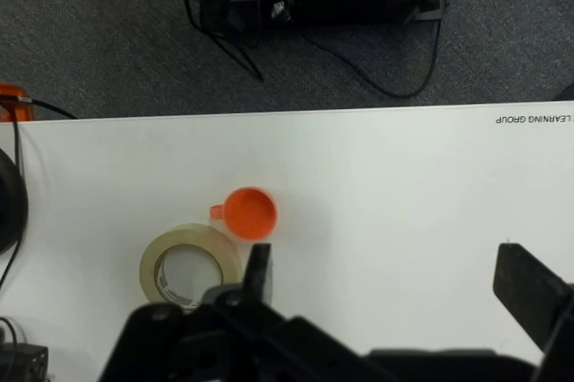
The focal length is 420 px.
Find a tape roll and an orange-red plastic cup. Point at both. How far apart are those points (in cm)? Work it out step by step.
Tape roll: at (195, 235), depth ~ 46.2 cm
Orange-red plastic cup: at (248, 209), depth ~ 46.1 cm
Gap in the image plane ~ 6.5 cm
Depth gap = 46.2 - 46.1 = 0.1 cm
Total distance = sqrt(gap in the image plane**2 + depth gap**2) = sqrt(6.5**2 + 0.1**2) = 6.5 cm
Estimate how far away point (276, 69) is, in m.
1.180
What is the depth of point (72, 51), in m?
1.224
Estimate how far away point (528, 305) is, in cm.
13.7
